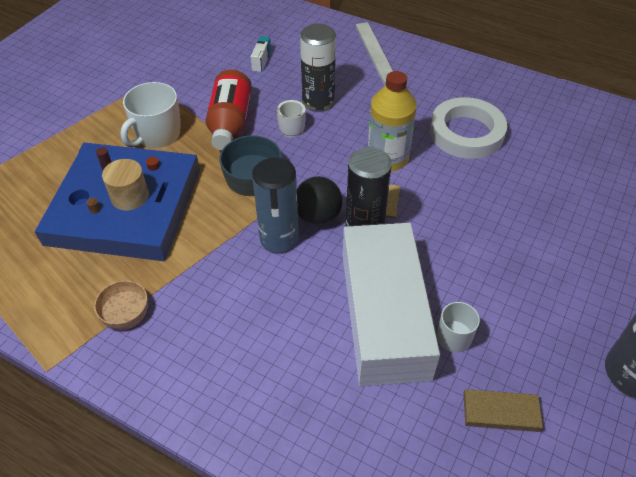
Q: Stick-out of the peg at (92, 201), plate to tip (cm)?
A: 1.6 centimetres
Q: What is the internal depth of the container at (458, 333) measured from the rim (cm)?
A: 4.0 centimetres
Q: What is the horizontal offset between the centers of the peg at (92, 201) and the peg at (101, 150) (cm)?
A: 6.6 centimetres
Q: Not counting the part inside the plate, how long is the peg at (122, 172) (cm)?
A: 4.7 centimetres
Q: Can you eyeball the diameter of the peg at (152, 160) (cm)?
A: 1.8 centimetres
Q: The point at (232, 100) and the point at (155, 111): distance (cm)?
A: 13.7 centimetres
